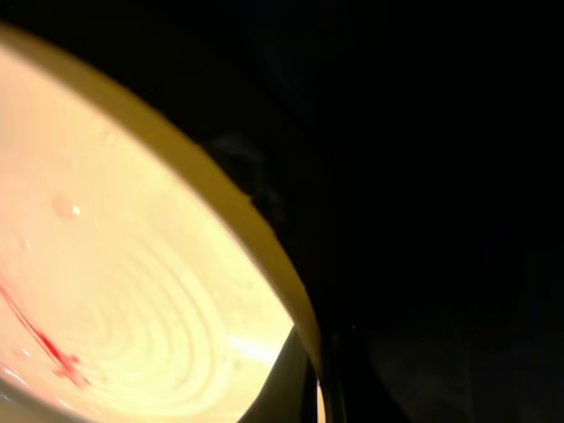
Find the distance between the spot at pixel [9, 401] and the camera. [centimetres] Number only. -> 18.0
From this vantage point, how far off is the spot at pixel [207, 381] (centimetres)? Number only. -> 13.1
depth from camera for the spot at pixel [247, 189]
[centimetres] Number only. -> 8.8
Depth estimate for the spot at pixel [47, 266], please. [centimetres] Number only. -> 12.8
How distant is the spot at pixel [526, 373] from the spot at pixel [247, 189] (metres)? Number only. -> 0.081
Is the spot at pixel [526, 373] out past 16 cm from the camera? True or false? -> false
